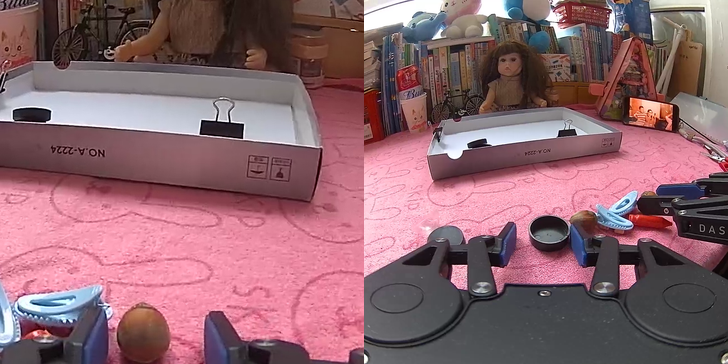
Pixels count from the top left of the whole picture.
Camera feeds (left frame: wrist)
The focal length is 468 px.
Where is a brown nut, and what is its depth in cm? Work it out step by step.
Position in the image: (142, 331)
Opposite edges: (132, 307), (153, 363)
Span in the image = √((153 − 132)² + (363 − 307)²) = 60 px
True span ≈ 2.2 cm
Depth = focal length × true span ÷ span in the image = 468 × 2.2 ÷ 60 = 17.2 cm
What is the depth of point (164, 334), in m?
0.16
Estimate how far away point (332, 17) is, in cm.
55.7
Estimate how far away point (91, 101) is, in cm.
47.3
